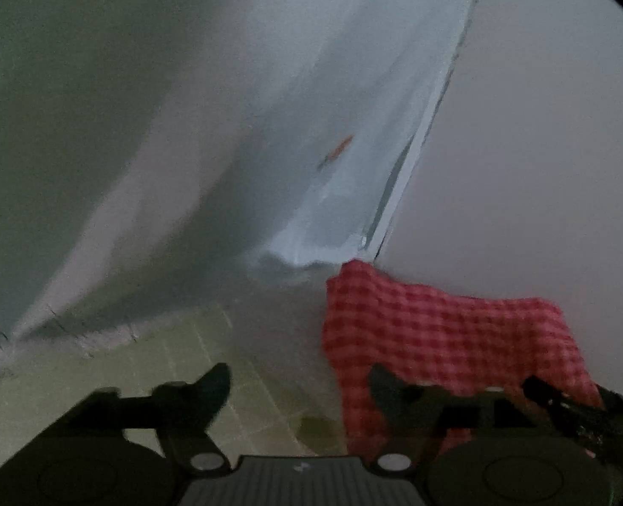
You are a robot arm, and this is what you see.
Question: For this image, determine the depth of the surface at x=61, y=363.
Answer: Approximately 190mm

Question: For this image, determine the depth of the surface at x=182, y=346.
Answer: Approximately 241mm

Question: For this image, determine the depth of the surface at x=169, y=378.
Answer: Approximately 212mm

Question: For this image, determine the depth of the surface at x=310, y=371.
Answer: Approximately 246mm

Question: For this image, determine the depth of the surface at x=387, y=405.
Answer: Approximately 103mm

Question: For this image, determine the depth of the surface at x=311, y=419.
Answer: Approximately 208mm

